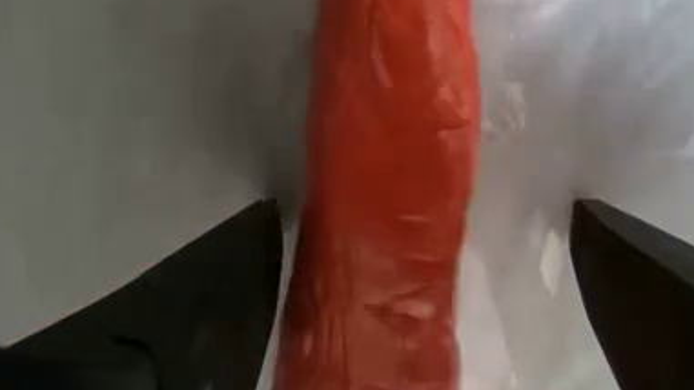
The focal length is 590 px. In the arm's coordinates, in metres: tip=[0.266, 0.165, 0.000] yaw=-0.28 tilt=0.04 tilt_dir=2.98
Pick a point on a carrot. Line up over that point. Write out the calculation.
Carrot: at (392, 143)
Where the gripper would land: (423, 227)
Gap right in the image ≈ -0.006 m
Gap up in the image ≈ 0.021 m
Image right, in the arm's axes = (cos(yaw), sin(yaw)) = (cos(-0.28), sin(-0.28)) = (0.961, -0.276)
Image up, in the arm's axes = (-sin(yaw), cos(yaw)) = (0.276, 0.961)
Move = gap right * image right + gap up * image up = -0.006 * (0.961, -0.276) + 0.021 * (0.276, 0.961) = (0.000, 0.022) m
Goal = tip + move = (0.266, 0.165) + (0.000, 0.022) = (0.266, 0.187) m
Distance to move = sqrt(0.000^2 + 0.022^2) = 0.022 m
Lined up before the move (within 0.02 m)? 0.022 >= 0.02, so no
